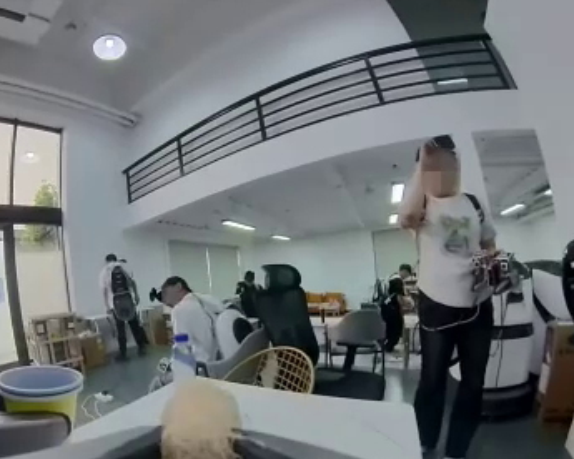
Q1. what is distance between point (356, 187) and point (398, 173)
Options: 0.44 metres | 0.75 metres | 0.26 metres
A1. 0.75 metres

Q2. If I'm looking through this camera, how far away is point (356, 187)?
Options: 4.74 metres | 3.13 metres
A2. 4.74 metres

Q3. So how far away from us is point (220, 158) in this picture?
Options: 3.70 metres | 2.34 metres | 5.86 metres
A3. 3.70 metres

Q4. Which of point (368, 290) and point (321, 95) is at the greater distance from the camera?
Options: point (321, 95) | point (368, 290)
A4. point (368, 290)

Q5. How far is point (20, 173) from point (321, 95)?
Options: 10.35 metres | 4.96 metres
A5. 4.96 metres

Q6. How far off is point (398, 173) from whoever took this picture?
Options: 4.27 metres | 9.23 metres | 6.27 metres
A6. 4.27 metres

